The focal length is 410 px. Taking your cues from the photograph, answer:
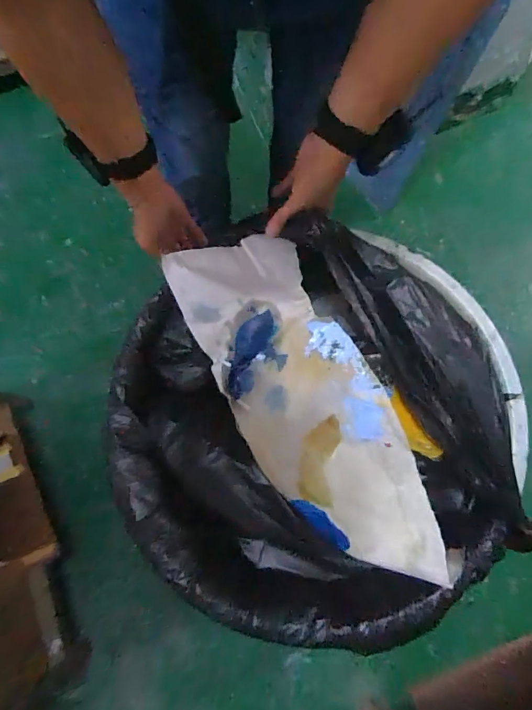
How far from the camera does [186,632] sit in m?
0.96

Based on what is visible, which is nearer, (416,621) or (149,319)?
(416,621)

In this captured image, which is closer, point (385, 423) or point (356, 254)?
point (385, 423)

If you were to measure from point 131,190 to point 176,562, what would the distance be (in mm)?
461

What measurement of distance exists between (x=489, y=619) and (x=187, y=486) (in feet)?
2.83

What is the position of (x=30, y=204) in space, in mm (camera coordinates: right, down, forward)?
(-771, -490, 1325)

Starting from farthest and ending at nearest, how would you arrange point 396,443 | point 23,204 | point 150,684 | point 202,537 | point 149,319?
point 23,204, point 150,684, point 149,319, point 202,537, point 396,443

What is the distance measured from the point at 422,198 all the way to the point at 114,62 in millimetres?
1068

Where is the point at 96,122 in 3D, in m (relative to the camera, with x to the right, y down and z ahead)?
(-0.182, -0.248, 0.434)

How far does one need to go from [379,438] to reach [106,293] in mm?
963

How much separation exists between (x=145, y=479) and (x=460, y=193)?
1.27 m

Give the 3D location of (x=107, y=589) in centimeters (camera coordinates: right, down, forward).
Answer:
(-37.8, 55.7, 96.6)

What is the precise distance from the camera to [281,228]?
1.681 feet

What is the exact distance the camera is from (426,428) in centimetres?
46.8

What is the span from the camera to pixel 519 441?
484 millimetres

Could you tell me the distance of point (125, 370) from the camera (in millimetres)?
512

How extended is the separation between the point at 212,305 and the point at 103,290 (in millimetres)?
808

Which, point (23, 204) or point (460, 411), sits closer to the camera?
point (460, 411)

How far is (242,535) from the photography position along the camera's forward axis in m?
0.49

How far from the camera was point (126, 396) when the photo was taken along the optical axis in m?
0.50

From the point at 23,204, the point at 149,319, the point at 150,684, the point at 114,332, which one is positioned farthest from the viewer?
the point at 23,204

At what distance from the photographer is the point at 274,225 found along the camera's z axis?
1.692 ft

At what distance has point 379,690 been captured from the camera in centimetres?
85.9
